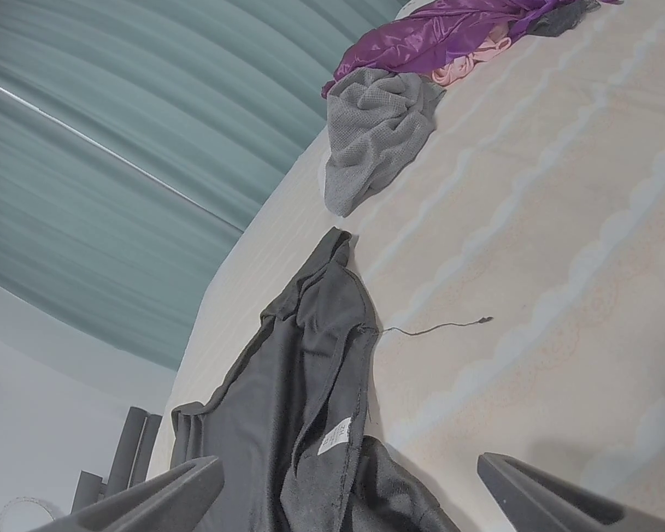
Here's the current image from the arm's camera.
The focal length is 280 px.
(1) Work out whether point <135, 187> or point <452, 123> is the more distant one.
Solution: Point <135, 187> is the more distant one.
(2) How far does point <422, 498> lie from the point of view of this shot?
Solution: Roughly 10.3 centimeters from the viewpoint.
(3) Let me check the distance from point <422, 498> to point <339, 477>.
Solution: I'd say 5.3 centimeters.
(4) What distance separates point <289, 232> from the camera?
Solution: The camera is 61.3 centimeters from point <289, 232>.
